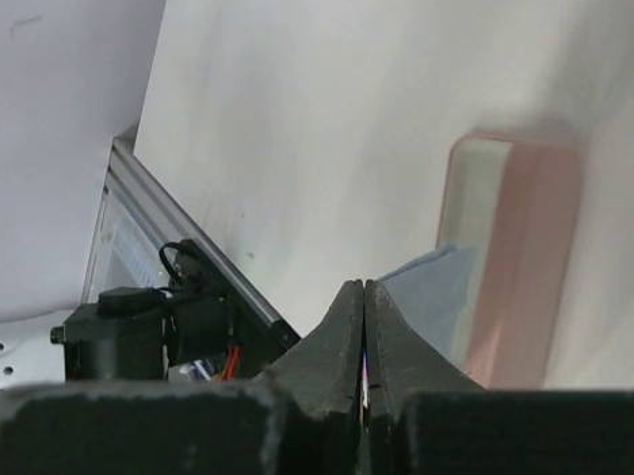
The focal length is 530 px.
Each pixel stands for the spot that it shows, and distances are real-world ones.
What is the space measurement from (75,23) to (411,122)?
42.6 centimetres

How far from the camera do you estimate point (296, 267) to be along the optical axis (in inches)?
17.97

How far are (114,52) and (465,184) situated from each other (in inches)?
19.06

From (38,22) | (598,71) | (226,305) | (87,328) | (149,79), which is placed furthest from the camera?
(149,79)

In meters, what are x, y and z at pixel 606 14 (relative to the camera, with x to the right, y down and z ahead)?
(0.151, -0.117, 0.260)

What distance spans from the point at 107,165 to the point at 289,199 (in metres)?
0.363

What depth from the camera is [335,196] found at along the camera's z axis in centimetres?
41.7

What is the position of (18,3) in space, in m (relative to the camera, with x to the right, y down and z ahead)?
(-0.295, -0.233, 0.550)

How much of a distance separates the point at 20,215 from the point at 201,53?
0.324 meters

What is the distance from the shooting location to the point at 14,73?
58.5 centimetres

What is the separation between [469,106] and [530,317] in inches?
5.60

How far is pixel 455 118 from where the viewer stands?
1.086 ft

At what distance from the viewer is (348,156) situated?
40.3 centimetres

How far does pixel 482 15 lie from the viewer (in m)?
0.312

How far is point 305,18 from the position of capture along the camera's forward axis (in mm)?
431

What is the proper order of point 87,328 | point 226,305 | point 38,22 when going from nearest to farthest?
point 87,328, point 226,305, point 38,22

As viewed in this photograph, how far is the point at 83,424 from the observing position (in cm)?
3.4

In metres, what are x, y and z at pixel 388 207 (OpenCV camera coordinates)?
(0.051, -0.021, 0.378)

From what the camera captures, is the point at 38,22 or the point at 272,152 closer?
the point at 272,152

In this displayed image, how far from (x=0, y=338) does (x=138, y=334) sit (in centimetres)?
9.7

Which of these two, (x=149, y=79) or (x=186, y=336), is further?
(x=149, y=79)

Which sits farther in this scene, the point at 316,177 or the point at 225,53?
the point at 225,53

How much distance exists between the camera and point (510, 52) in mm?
301
